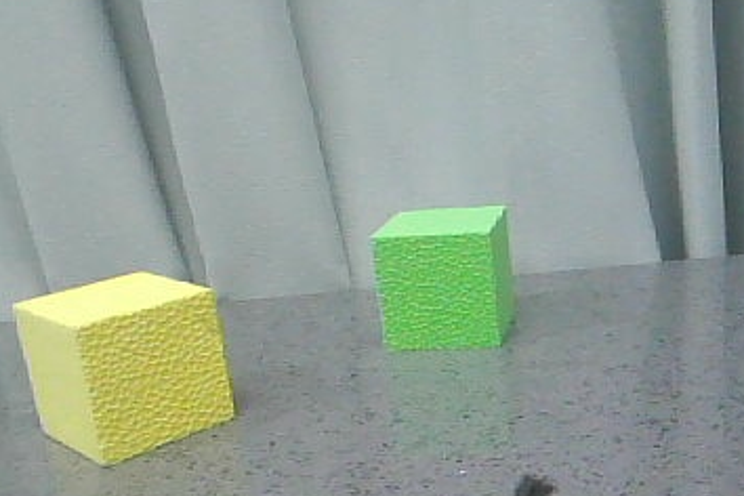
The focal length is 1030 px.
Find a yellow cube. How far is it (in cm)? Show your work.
Location: (127, 360)
Endpoints: (34, 389), (222, 344)
Apparent size = sqrt((222 - 34)**2 + (389 - 344)**2) = 193 px
Real size ~ 8.3 cm
Depth = focal length * real size / apparent size = 1030 * 8.3 / 193 = 44.3 cm
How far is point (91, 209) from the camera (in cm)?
62.2
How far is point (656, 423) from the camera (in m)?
0.411
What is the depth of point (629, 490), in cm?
35.9
